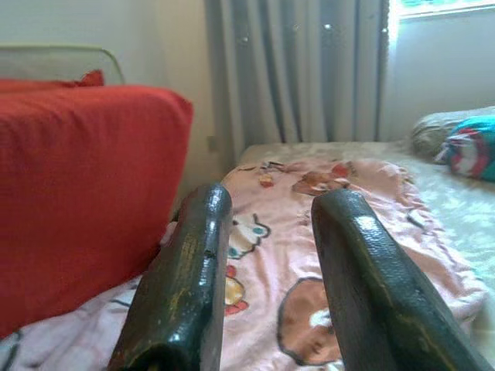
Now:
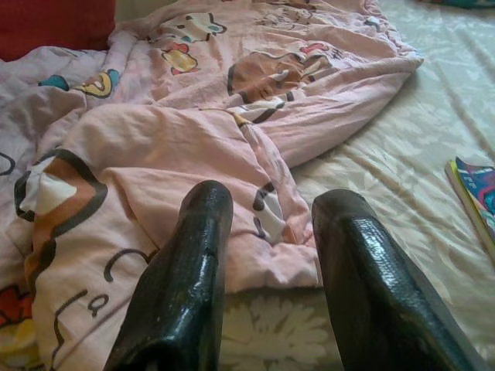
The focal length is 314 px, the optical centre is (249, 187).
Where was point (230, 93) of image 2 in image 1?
[280, 345]
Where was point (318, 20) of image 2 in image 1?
hidden
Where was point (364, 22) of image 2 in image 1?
[407, 218]
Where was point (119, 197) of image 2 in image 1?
out of view
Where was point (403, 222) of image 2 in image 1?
out of view
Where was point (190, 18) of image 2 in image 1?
[236, 220]
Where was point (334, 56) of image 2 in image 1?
hidden
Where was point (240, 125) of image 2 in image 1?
out of view
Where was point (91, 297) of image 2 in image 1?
out of view
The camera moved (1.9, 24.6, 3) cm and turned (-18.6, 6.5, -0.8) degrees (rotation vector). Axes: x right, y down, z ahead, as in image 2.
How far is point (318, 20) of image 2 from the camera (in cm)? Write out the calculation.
Match in image 1: hidden, so can't triangulate
Depth by eye ≈ 80.9 cm
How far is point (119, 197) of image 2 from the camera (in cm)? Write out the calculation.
Match in image 1: out of view, so can't triangulate
Depth by eye ≈ 27.7 cm
